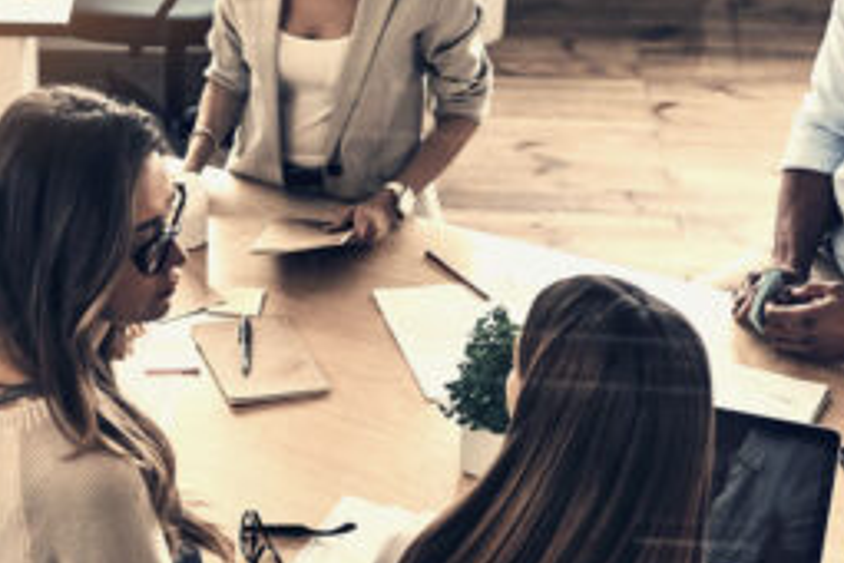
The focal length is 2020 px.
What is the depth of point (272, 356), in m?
2.646
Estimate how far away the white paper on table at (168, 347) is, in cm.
268.2
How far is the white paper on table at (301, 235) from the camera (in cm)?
292.2
